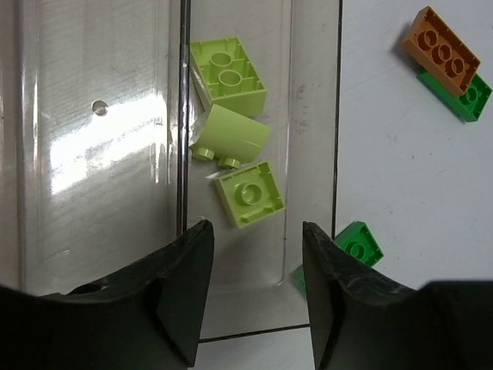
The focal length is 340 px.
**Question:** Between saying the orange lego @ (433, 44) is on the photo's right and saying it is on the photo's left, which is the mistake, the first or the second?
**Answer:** the second

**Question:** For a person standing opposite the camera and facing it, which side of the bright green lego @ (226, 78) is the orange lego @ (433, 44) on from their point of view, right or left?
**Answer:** left

